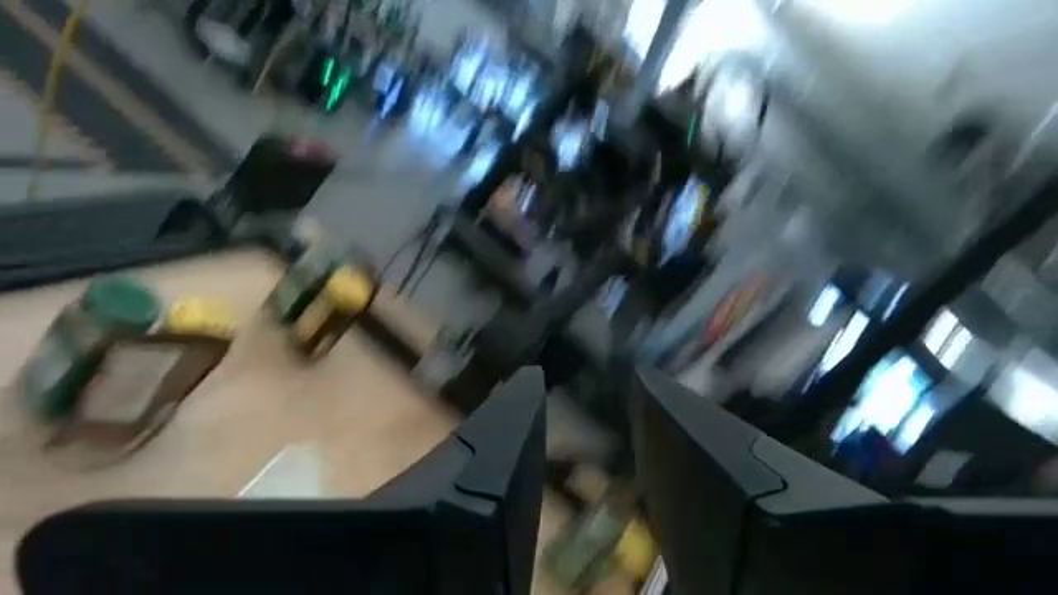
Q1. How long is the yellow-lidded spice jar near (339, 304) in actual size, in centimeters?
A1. Around 11.7cm.

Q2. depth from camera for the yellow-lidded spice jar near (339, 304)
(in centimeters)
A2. Around 60.5cm.

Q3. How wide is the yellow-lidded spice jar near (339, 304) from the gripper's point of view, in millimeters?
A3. Around 48mm.

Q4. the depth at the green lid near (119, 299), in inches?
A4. Around 14.1in.

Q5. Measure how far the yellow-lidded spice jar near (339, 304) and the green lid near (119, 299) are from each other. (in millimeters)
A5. Around 255mm.

